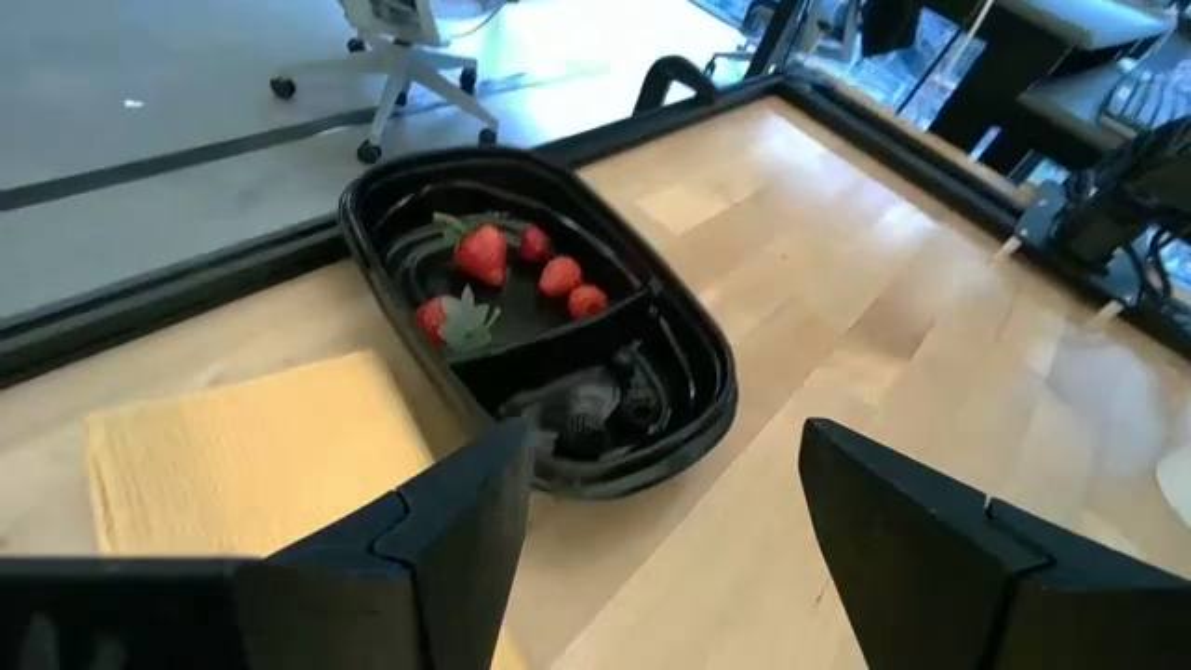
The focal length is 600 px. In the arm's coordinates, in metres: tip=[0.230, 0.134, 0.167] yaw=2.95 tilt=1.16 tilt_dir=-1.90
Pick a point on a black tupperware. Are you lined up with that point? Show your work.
Black tupperware: pixel (618, 378)
Where the gripper would land if it went straight down: below the image
Gap right in the image ≈ 0.050 m
Gap up in the image ≈ 0.162 m
Image right, in the arm's axes = (cos(yaw), sin(yaw)) = (cos(2.95), sin(2.95)) = (-0.982, 0.190)
Image up, in the arm's axes = (-sin(yaw), cos(yaw)) = (-0.190, -0.982)
Move = gap right · image right + gap up · image up = 0.050 · (-0.982, 0.190) + 0.162 · (-0.190, -0.982) = (-0.080, -0.150) m
Goal = tip + move = (0.230, 0.134) + (-0.080, -0.150) = (0.150, -0.016) m
Length of the move = √((-0.080)² + (-0.150)²) = 0.170 m
Lined up (within 0.02 m)? 0.170 ≥ 0.02, so no
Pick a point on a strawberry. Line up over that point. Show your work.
Strawberry: pixel (561, 280)
Where the gripper would land if it went straight down: below the image
Gap right in the image ≈ 0.010 m
Gap up in the image ≈ 0.225 m
Image right, in the arm's axes = (cos(yaw), sin(yaw)) = (cos(2.95), sin(2.95)) = (-0.982, 0.190)
Image up, in the arm's axes = (-sin(yaw), cos(yaw)) = (-0.190, -0.982)
Move = gap right · image right + gap up · image up = 0.010 · (-0.982, 0.190) + 0.225 · (-0.190, -0.982) = (-0.053, -0.219) m
Goal = tip + move = (0.230, 0.134) + (-0.053, -0.219) = (0.177, -0.085) m
Length of the move = √((-0.053)² + (-0.219)²) = 0.225 m
Lined up before moving (within 0.02 m)? 0.225 ≥ 0.02, so no
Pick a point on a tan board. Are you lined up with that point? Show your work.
Tan board: pixel (899, 335)
Where the gripper would land if it went straight down: below the image
Gap right in the image ≈ 0.283 m
Gap up in the image ≈ 0.273 m
Image right, in the arm's axes = (cos(yaw), sin(yaw)) = (cos(2.95), sin(2.95)) = (-0.982, 0.190)
Image up, in the arm's axes = (-sin(yaw), cos(yaw)) = (-0.190, -0.982)
Move = gap right · image right + gap up · image up = 0.283 · (-0.982, 0.190) + 0.273 · (-0.190, -0.982) = (-0.330, -0.214) m
Goal = tip + move = (0.230, 0.134) + (-0.330, -0.214) = (-0.100, -0.080) m
Length of the move = √((-0.330)² + (-0.214)²) = 0.393 m
Lined up (within 0.02 m)? 0.393 ≥ 0.02, so no
